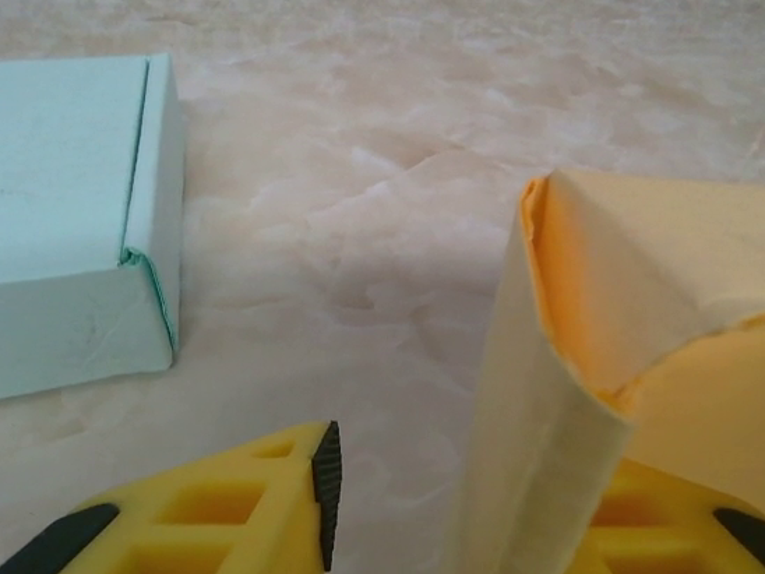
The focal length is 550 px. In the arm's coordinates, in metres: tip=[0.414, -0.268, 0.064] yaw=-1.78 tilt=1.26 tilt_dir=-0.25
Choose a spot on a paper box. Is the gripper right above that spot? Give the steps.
Paper box: at (677, 323)
Spot straight below the gripper: (384, 548)
Gap right in the image: about 0.016 m
Gap up in the image: about -0.013 m, ignoring height (the point only appears above the landing spot because of the viewpoint)
Image right, in the arm's axes = (cos(yaw), sin(yaw)) = (cos(-1.78), sin(-1.78)) = (-0.208, -0.978)
Image up, in the arm's axes = (-sin(yaw), cos(yaw)) = (0.978, -0.208)
Move = gap right * image right + gap up * image up = 0.016 * (-0.208, -0.978) + (-0.013) * (0.978, -0.208) = (-0.016, -0.013) m
Target = tip + move = (0.414, -0.268) + (-0.016, -0.013) = (0.398, -0.281) m
Distance to move = sqrt((-0.016)^2 + (-0.013)^2) = 0.021 m
Lined up (within 0.02 m)? 0.021 >= 0.02, so no
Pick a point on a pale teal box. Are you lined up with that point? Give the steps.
Pale teal box: at (76, 137)
Spot straight below the gripper: (384, 548)
Gap right in the image: about -0.097 m
Gap up in the image: about 0.091 m
Image right, in the arm's axes = (cos(yaw), sin(yaw)) = (cos(-1.78), sin(-1.78)) = (-0.208, -0.978)
Image up, in the arm's axes = (-sin(yaw), cos(yaw)) = (0.978, -0.208)
Move = gap right * image right + gap up * image up = -0.097 * (-0.208, -0.978) + 0.091 * (0.978, -0.208) = (0.109, 0.076) m
Target = tip + move = (0.414, -0.268) + (0.109, 0.076) = (0.523, -0.192) m
Distance to move = sqrt(0.109^2 + 0.076^2) = 0.133 m
Lined up (within 0.02 m)? 0.133 >= 0.02, so no
